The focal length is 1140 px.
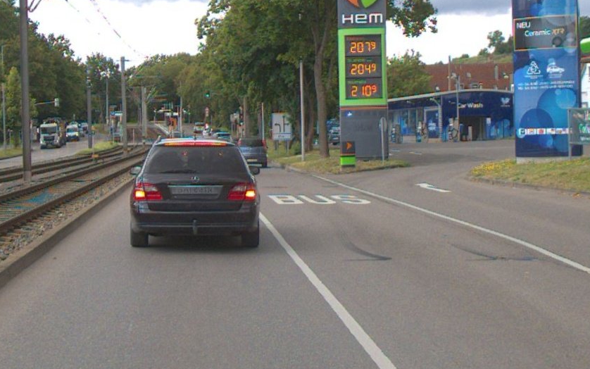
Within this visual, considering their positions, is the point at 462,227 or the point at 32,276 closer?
the point at 32,276

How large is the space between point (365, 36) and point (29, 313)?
39.8 meters

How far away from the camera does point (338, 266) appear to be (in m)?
13.9

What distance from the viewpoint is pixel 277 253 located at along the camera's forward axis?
1543cm

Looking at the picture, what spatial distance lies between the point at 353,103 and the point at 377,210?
81.5ft

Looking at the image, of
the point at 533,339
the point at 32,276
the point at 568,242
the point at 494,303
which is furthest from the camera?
the point at 568,242

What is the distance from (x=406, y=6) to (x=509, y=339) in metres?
47.3

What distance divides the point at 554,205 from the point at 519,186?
7.10m

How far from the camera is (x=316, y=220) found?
2157 centimetres

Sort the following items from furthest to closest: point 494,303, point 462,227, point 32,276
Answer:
point 462,227, point 32,276, point 494,303

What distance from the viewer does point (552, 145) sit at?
120 ft

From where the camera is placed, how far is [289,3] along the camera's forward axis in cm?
5141

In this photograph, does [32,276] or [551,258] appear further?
[551,258]

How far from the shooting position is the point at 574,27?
119 ft

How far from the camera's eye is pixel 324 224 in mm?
20281

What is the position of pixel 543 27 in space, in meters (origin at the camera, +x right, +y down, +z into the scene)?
(7.88, -4.76, 36.53)

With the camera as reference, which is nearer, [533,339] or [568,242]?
[533,339]

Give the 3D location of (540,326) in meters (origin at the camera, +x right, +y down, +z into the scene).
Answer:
(2.03, 1.12, 9.62)

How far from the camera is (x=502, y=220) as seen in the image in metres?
21.0

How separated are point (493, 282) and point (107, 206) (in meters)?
13.7

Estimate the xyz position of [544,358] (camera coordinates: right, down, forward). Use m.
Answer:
(1.77, 1.17, 8.26)

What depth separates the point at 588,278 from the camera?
1278 cm

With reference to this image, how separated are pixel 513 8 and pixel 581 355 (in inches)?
1174
